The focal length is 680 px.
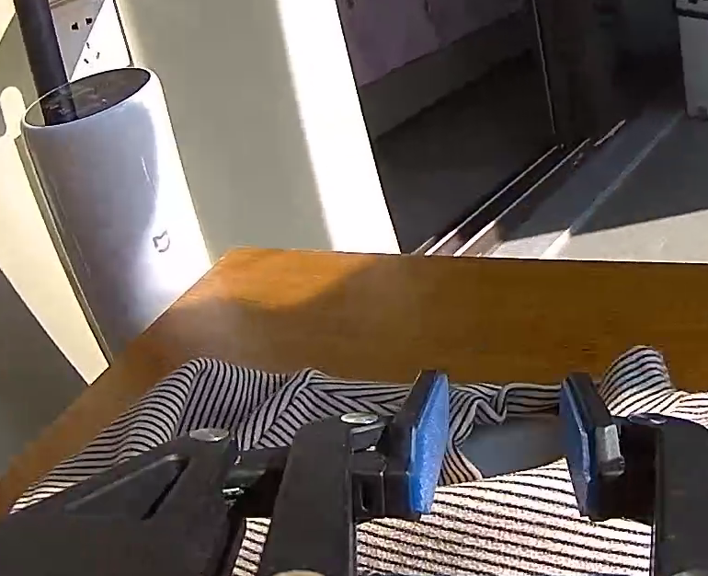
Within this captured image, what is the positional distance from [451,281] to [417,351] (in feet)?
0.188

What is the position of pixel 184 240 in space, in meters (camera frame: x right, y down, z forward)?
(-0.123, -0.032, 0.481)

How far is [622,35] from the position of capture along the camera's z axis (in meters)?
1.830

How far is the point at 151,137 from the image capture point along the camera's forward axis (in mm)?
435

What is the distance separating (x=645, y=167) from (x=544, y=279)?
1277 mm

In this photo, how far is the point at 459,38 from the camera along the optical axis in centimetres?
198.1

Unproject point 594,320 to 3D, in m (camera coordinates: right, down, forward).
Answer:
(0.111, 0.016, 0.304)

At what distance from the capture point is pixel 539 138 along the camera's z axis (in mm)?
1556

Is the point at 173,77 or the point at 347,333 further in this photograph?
the point at 173,77

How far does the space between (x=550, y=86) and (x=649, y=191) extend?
1.192ft

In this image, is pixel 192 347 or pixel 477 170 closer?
pixel 192 347

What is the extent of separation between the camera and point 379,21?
5.742ft

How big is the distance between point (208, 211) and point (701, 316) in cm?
61.2

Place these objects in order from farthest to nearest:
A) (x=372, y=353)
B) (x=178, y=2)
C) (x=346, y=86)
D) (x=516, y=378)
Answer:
(x=346, y=86)
(x=178, y=2)
(x=372, y=353)
(x=516, y=378)

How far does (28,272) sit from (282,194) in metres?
0.350

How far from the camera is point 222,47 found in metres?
0.741

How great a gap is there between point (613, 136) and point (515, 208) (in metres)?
0.414

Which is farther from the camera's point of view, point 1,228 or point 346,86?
point 346,86

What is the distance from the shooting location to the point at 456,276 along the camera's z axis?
0.366 meters

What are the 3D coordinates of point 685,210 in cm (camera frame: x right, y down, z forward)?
(67.3, -15.4, 127.4)

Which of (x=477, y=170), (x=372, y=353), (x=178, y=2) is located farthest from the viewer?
(x=477, y=170)

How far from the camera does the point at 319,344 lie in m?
0.348

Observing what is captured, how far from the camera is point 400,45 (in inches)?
72.08
